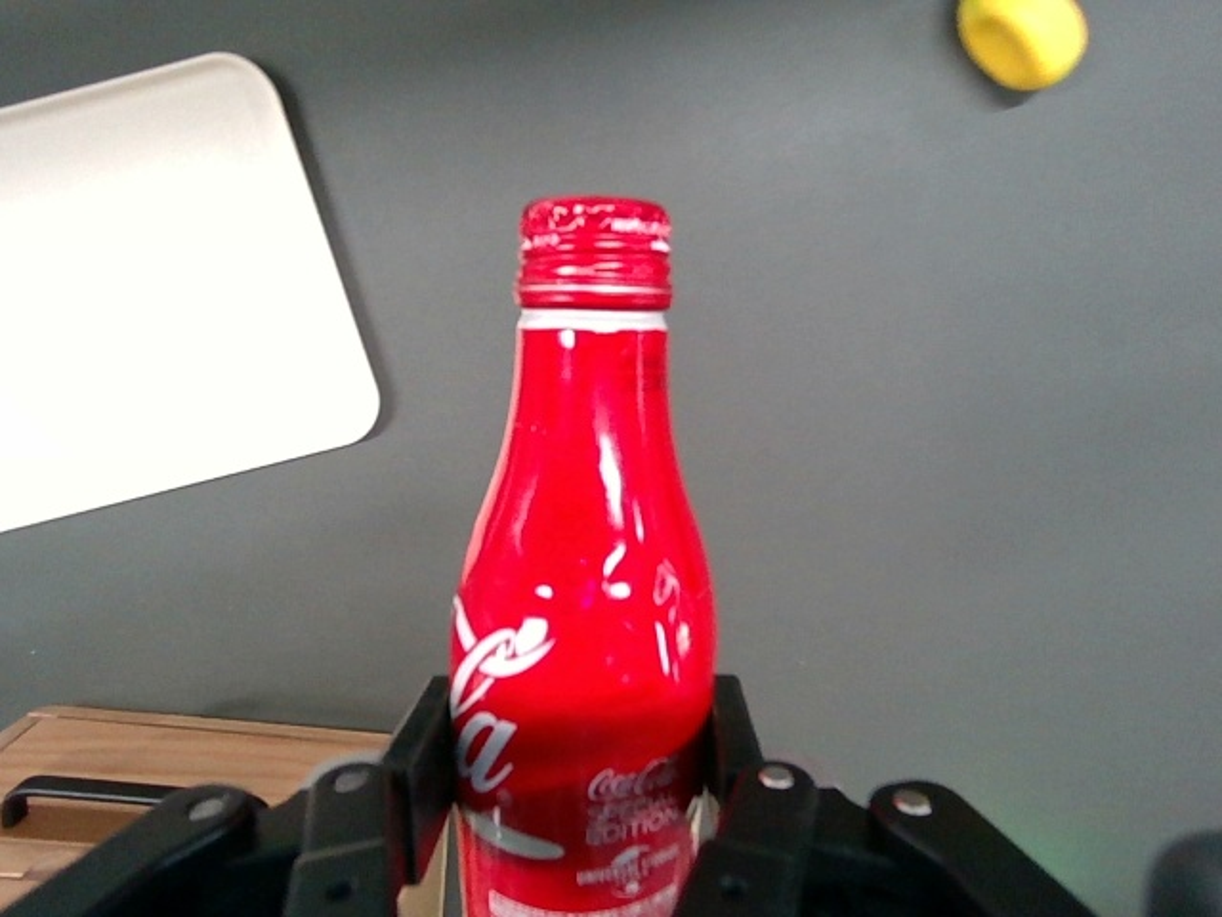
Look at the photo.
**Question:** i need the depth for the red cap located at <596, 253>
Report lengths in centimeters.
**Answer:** ~12.0 centimetres.

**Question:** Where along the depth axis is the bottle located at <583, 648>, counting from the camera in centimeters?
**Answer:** ~12.1 centimetres.

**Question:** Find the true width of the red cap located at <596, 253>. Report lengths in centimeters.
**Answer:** ~2.5 centimetres.

